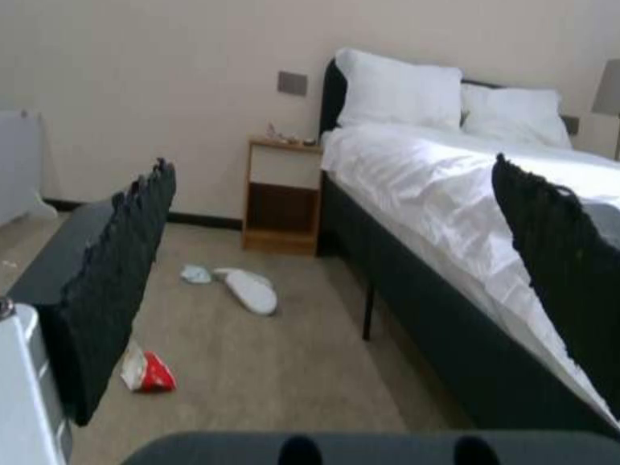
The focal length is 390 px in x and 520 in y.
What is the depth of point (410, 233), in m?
1.027
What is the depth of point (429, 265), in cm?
94.5
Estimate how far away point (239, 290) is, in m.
1.502
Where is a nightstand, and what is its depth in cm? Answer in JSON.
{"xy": [281, 220], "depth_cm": 211.7}
